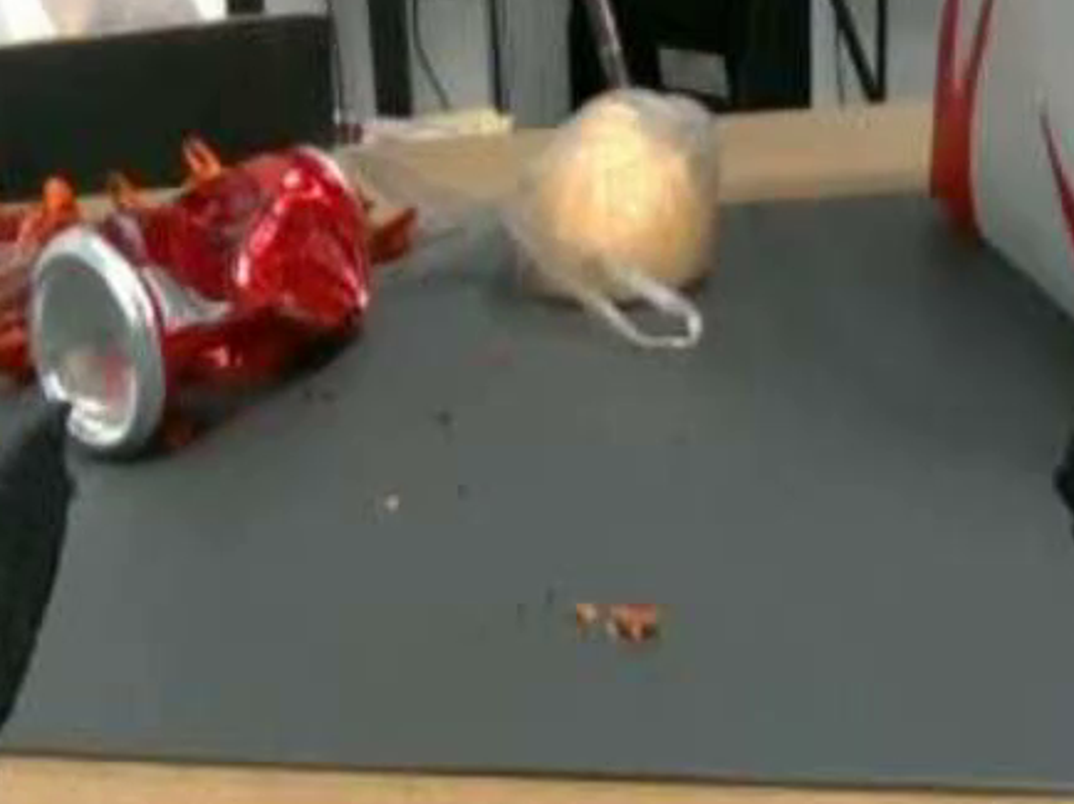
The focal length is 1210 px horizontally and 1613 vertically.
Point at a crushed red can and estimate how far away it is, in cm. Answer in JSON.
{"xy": [206, 290], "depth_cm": 39.6}
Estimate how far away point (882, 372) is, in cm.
37.2
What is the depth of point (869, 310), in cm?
42.5
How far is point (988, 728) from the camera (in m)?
0.220
